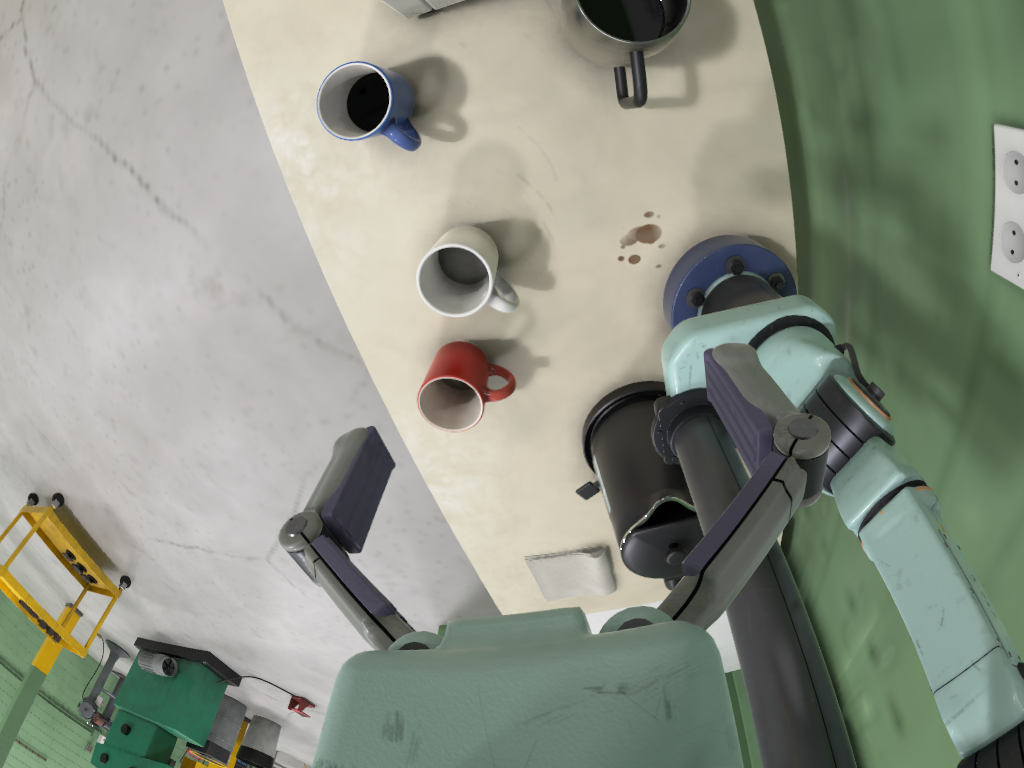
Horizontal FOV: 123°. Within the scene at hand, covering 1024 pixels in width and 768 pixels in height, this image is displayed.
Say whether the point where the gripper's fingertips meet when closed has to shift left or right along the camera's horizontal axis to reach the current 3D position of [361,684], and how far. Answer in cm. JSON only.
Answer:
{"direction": "left", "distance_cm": 2.8}

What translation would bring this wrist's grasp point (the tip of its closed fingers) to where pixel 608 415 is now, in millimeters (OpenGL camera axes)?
(122, -35, -500)

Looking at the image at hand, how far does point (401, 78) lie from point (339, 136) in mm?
100

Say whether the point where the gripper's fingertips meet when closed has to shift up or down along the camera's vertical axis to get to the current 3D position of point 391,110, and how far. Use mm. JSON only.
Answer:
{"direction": "up", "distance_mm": 263}

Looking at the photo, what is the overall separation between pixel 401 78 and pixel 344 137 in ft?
0.324

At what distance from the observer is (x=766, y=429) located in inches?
3.36

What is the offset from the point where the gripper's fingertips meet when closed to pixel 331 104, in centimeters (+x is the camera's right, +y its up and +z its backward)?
(-19.1, 29.2, -27.5)

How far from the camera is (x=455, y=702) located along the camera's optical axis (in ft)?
0.160

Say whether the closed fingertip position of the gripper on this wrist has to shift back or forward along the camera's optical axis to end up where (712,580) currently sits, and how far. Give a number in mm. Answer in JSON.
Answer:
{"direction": "back", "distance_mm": 65}

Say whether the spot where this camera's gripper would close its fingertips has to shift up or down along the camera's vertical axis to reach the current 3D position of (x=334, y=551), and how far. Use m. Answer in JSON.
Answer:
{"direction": "down", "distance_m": 0.028}

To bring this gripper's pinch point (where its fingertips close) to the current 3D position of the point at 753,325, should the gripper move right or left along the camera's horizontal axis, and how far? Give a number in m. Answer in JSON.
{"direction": "right", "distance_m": 0.208}

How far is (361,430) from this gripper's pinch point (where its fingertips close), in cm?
5.0

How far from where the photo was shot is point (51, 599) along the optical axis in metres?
3.834

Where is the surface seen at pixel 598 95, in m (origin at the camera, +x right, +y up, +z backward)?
(0.094, 0.314, -0.448)

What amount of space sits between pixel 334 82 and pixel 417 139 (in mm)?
107

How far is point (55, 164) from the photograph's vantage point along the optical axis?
121.7 centimetres

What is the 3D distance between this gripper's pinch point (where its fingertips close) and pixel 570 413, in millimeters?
542

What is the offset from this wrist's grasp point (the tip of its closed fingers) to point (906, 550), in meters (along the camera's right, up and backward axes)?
(0.224, -0.090, -0.070)

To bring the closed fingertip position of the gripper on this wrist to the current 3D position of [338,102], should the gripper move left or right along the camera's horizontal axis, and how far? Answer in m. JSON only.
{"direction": "left", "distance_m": 0.189}

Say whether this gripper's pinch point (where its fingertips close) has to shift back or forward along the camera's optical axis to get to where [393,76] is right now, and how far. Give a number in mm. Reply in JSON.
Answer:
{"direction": "forward", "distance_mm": 263}
